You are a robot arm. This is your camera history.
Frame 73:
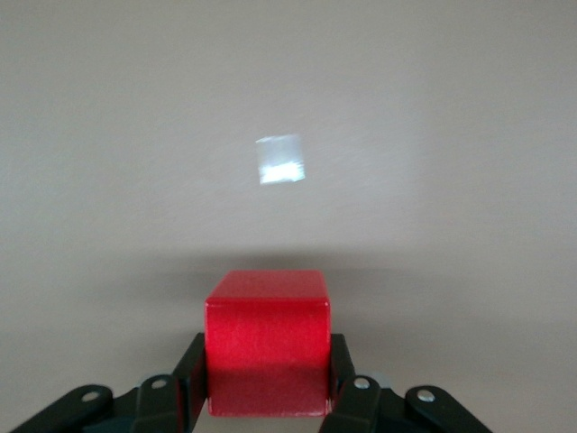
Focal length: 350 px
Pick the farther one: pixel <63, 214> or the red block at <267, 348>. My answer is pixel <63, 214>.
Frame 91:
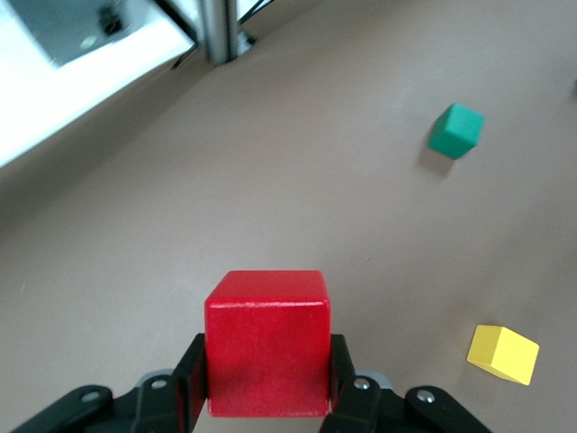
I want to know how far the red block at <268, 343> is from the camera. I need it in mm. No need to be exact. I'd estimate 139 millimetres.
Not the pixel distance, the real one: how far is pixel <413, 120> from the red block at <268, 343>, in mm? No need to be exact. The distance is about 459 millimetres.
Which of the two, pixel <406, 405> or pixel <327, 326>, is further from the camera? It would be pixel <327, 326>.
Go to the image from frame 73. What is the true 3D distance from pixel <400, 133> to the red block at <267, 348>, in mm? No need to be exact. Around 158 millimetres.
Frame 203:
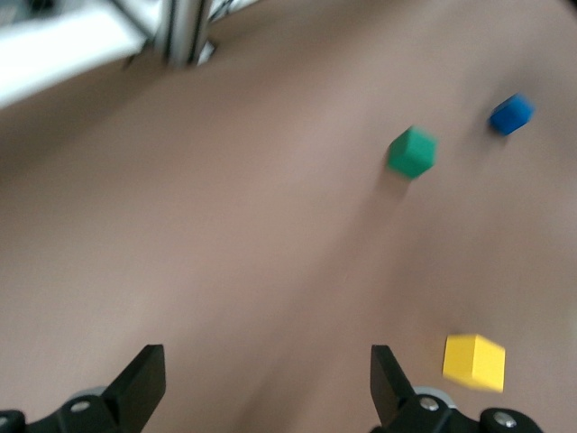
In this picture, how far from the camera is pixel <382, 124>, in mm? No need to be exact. Depth: 553 millimetres.
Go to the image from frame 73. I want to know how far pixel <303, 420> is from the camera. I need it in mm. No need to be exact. Depth: 225 millimetres.
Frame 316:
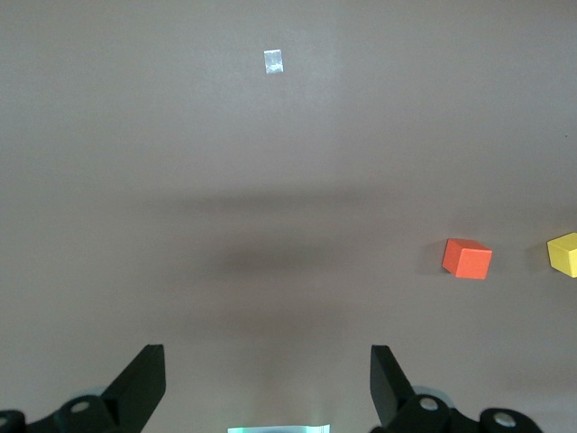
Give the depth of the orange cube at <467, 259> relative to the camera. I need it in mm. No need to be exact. Somewhere near 538 millimetres.
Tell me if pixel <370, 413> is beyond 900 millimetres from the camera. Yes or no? no
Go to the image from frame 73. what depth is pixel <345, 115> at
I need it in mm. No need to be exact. The depth is 222 millimetres.
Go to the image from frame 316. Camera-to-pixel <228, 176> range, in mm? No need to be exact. It's about 529 millimetres away.
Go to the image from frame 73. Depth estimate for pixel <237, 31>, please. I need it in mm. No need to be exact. Somewhere near 220 millimetres.
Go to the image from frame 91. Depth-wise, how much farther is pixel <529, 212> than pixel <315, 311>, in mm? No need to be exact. Pixel <529, 212> is farther by 363 millimetres.
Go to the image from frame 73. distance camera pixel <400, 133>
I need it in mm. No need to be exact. Approximately 223 millimetres.
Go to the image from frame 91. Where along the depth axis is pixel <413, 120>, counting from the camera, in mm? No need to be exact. The depth is 510 millimetres.
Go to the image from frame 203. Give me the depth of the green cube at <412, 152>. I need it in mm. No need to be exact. Maybe 485 millimetres.
